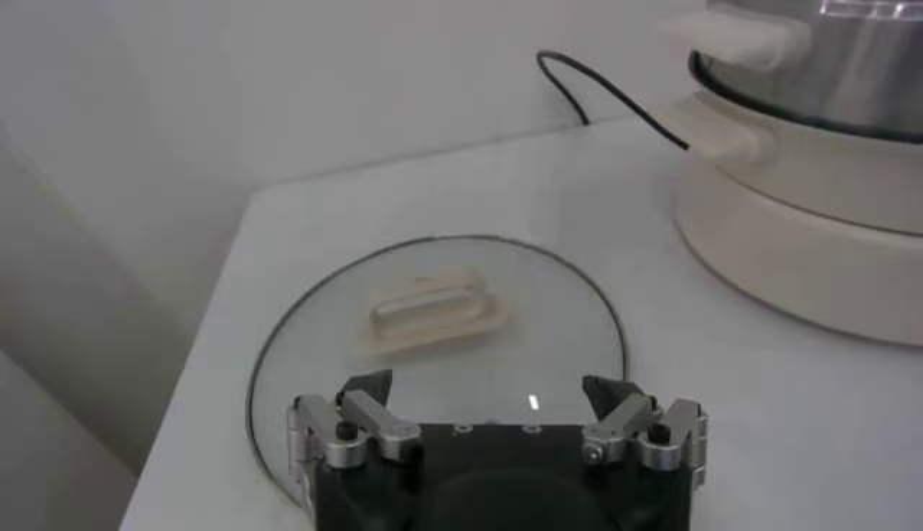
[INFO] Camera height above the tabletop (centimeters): 27.5
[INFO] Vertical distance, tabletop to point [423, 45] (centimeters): 13.4
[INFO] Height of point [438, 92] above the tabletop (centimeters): 7.7
